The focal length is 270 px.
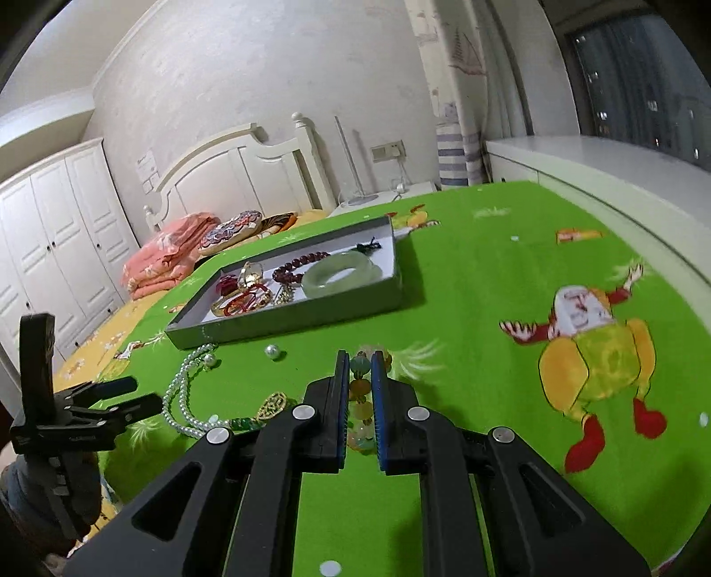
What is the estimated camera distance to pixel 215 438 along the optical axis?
0.064m

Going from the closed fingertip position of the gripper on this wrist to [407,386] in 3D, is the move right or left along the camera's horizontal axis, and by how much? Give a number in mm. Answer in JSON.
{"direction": "right", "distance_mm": 17}

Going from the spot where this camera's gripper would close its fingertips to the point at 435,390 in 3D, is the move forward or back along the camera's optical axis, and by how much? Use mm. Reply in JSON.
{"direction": "forward", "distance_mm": 26}

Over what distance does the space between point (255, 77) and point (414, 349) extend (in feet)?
5.526

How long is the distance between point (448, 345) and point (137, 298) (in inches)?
79.67

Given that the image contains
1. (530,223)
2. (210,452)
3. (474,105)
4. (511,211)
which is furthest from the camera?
(474,105)

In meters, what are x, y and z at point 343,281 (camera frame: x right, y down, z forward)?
(-0.014, -0.012, 0.267)

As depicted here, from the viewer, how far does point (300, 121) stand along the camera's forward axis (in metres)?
1.212

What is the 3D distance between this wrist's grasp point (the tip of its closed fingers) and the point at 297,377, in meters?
0.092

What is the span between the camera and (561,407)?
0.362 feet

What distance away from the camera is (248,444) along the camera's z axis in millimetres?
71

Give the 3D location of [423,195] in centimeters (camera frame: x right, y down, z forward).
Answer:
(13.1, -19.6, 51.2)

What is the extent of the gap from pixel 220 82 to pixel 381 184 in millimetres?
1212

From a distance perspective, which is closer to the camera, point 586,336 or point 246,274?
point 586,336

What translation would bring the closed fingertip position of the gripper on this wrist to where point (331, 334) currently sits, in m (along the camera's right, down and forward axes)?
(-0.023, -0.001, 0.106)

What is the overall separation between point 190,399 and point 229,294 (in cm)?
19.4

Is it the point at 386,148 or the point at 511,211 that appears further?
the point at 386,148

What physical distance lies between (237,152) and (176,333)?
1.472 metres

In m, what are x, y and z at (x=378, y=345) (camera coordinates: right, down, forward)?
(0.016, 0.039, 0.203)

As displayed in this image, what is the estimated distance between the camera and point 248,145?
132.0cm

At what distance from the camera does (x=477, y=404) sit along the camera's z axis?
0.449ft

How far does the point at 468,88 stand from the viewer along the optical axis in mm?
604

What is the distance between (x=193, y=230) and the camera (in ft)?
4.680

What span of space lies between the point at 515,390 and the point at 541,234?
0.212 meters

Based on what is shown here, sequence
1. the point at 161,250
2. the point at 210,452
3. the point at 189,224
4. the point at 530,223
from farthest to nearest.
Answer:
the point at 189,224 > the point at 161,250 > the point at 530,223 > the point at 210,452

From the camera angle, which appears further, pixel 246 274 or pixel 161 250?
pixel 161 250

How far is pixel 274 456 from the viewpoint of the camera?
6.0 centimetres
